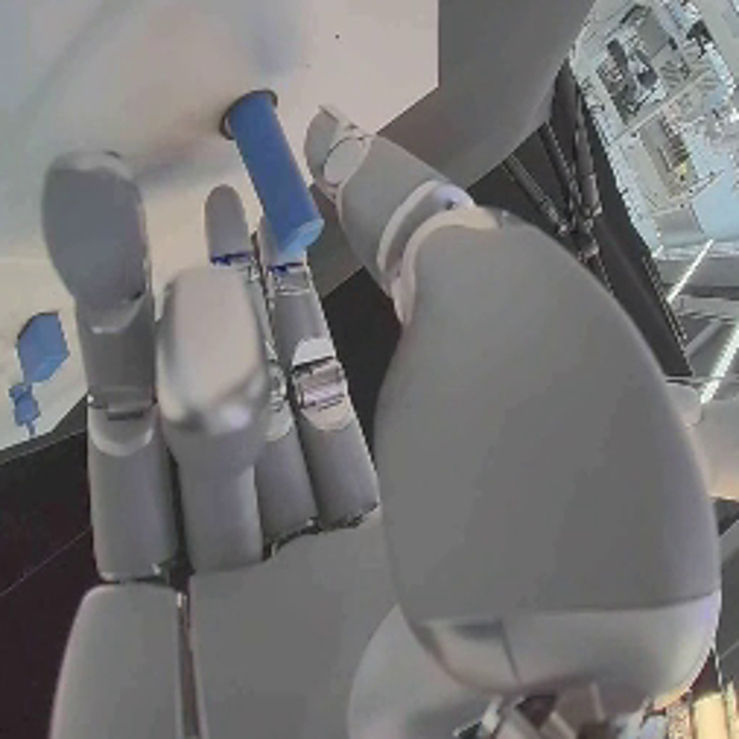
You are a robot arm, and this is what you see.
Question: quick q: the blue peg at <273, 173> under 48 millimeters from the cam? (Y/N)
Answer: N

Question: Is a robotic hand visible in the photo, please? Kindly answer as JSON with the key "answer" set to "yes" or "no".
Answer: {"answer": "yes"}

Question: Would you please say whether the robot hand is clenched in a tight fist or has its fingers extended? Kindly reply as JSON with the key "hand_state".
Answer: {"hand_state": "fingers extended"}

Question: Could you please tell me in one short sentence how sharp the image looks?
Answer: The image looks somewhat soft and low in resolution.

